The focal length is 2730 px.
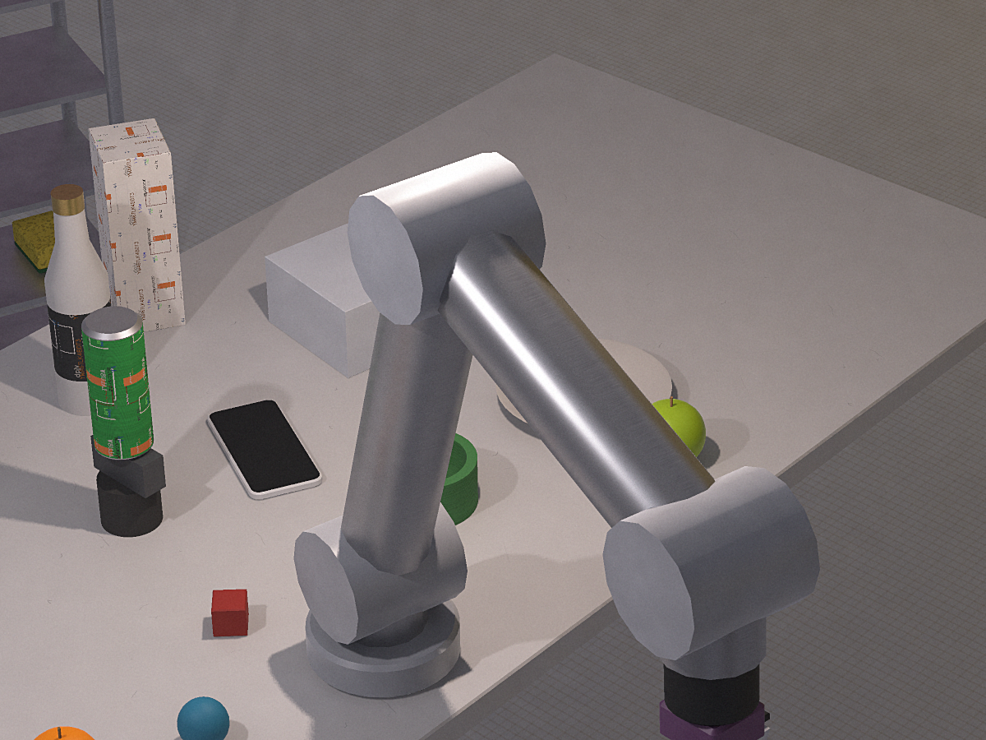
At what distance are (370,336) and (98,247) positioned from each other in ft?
4.399

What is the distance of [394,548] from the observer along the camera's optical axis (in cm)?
220.5

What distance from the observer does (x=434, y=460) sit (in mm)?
2134

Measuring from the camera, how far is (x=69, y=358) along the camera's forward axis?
8.523ft

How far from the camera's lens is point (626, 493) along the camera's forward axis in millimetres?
1848

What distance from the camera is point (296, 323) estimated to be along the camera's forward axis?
2727 mm

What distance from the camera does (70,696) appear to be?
7.496 ft

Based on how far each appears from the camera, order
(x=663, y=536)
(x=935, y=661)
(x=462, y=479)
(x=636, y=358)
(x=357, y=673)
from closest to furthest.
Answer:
(x=663, y=536)
(x=357, y=673)
(x=462, y=479)
(x=636, y=358)
(x=935, y=661)

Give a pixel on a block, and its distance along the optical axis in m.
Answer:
(229, 612), 2.334 m

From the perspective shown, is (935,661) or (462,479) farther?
(935,661)

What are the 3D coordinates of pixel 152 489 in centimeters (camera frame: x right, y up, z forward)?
(-30.5, -10.7, 244.1)

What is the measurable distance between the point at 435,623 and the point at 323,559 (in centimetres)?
12.7

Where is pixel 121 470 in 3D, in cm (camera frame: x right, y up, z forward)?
(-33.4, -9.0, 244.8)

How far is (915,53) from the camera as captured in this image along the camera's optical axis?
15.644 feet

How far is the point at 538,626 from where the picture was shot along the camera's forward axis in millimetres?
2355

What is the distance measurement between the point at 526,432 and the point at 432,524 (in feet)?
1.320

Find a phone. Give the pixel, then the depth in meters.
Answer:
[264,450], 2.567 meters

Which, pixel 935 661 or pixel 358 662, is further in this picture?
pixel 935 661

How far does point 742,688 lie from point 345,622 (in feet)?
1.562
